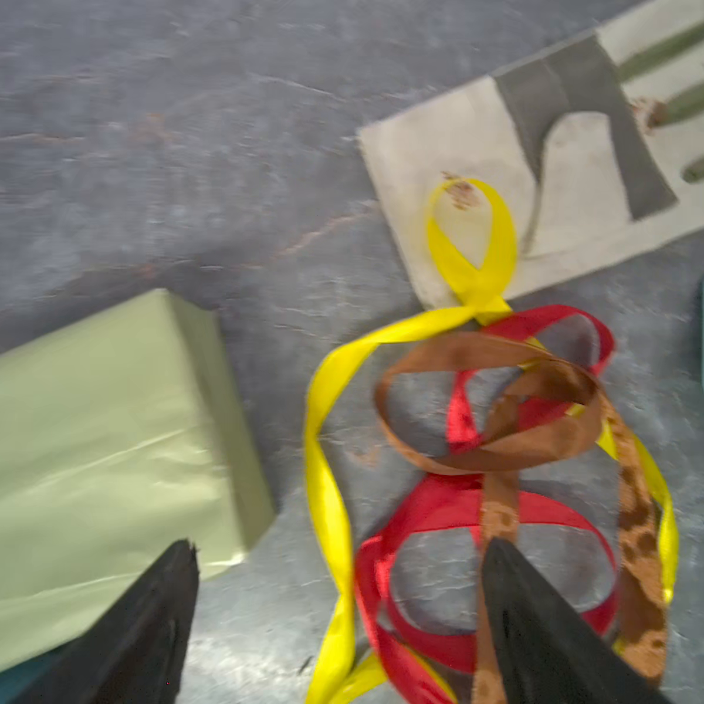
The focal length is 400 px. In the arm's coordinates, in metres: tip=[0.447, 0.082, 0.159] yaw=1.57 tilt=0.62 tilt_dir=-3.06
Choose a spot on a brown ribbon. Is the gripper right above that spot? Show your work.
Brown ribbon: pixel (511, 450)
Spot straight below the gripper: (352, 471)
Offset right in the picture: about 0.089 m
Offset up in the picture: about 0.014 m
Picture right, in the arm's axes = (cos(yaw), sin(yaw)) = (cos(1.57), sin(1.57)) = (0.001, 1.000)
Picture up, in the arm's axes = (-sin(yaw), cos(yaw)) = (-1.000, 0.001)
Move = offset right * picture right + offset up * picture up = 0.089 * (0.001, 1.000) + 0.014 * (-1.000, 0.001) = (-0.014, 0.089) m
Target = tip + move = (0.447, 0.082) + (-0.014, 0.089) = (0.433, 0.171) m
Distance to move = sqrt((-0.014)^2 + 0.089^2) = 0.090 m
Lined up (within 0.02 m)? 0.090 >= 0.02, so no
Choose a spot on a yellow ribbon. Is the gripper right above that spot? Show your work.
Yellow ribbon: pixel (476, 284)
Spot straight below the gripper: (352, 471)
Offset right in the picture: about 0.075 m
Offset up in the picture: about 0.104 m
Picture right, in the arm's axes = (cos(yaw), sin(yaw)) = (cos(1.57), sin(1.57)) = (0.001, 1.000)
Picture up, in the arm's axes = (-sin(yaw), cos(yaw)) = (-1.000, 0.001)
Move = offset right * picture right + offset up * picture up = 0.075 * (0.001, 1.000) + 0.104 * (-1.000, 0.001) = (-0.104, 0.075) m
Target = tip + move = (0.447, 0.082) + (-0.104, 0.075) = (0.343, 0.157) m
Distance to move = sqrt((-0.104)^2 + 0.075^2) = 0.128 m
Lined up (within 0.02 m)? 0.128 >= 0.02, so no
